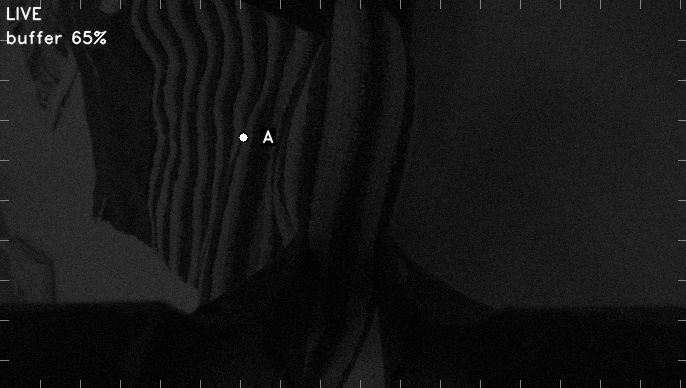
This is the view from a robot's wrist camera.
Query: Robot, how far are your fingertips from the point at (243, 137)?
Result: 6.5 centimetres
